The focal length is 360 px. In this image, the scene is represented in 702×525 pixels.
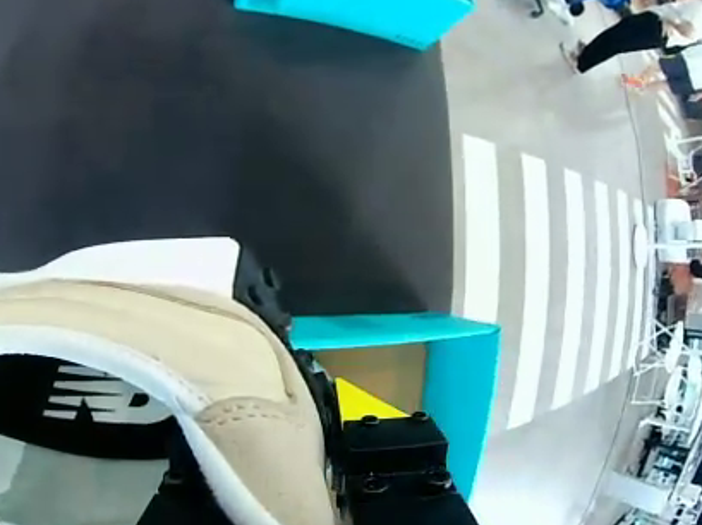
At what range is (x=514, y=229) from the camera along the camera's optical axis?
1664mm

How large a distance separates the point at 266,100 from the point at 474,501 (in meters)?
2.160

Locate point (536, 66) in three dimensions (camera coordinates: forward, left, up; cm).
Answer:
(181.8, -120.8, 120.4)

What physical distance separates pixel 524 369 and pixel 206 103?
1.912 metres

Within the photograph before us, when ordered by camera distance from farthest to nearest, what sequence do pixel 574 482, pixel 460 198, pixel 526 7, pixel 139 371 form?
pixel 574 482, pixel 526 7, pixel 460 198, pixel 139 371

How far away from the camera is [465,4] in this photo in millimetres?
371

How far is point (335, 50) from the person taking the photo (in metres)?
0.444

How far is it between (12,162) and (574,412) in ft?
9.469

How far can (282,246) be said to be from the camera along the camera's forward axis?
1.371ft

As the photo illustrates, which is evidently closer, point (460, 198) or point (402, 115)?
point (402, 115)

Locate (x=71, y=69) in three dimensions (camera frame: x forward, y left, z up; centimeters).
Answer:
(30.1, 34.2, 24.2)

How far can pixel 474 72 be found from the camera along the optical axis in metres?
1.576

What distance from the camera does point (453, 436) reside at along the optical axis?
1.385ft

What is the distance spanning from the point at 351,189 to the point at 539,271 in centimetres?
166.3

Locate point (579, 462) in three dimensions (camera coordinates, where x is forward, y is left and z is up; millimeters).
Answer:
(2158, -1890, -1604)

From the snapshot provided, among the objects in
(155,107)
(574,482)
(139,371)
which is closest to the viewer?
(139,371)

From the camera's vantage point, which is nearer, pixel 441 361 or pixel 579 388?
pixel 441 361

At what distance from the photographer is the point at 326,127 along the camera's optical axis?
0.439m

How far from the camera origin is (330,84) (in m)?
0.441

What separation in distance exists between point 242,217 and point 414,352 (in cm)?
28.9

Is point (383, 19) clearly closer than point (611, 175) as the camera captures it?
Yes

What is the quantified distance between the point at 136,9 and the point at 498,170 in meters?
1.640

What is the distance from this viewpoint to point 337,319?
1.369 ft
